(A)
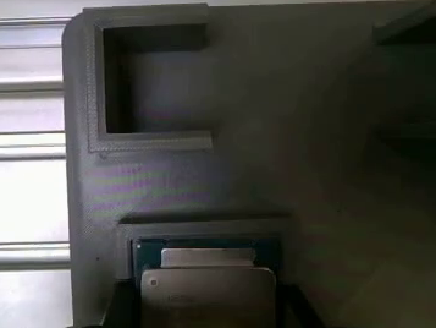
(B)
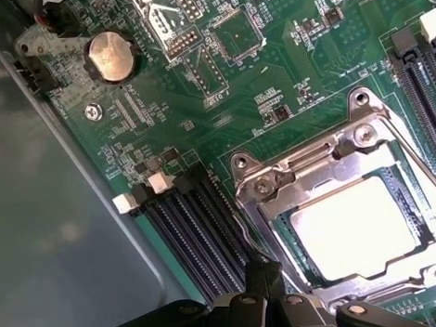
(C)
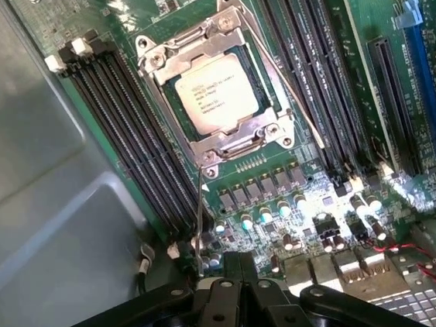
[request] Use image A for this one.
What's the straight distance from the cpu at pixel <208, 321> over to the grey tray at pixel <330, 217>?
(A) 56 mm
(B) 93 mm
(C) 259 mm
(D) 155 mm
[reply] A
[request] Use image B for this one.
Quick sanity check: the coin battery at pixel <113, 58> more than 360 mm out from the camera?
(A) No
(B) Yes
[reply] A
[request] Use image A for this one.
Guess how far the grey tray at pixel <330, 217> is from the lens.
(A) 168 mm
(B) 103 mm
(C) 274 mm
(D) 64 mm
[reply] A
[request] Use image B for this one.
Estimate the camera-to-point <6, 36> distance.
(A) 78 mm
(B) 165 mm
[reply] B
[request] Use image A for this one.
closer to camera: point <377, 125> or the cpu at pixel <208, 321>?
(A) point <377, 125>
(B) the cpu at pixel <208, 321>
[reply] B
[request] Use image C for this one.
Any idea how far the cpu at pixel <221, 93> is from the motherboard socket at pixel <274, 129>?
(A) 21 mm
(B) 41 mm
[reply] B
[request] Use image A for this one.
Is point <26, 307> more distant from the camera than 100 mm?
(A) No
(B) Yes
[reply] B
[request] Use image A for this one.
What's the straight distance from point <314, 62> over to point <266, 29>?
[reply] 19 mm.
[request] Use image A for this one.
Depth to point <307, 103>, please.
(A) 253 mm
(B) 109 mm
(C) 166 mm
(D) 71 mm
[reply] C
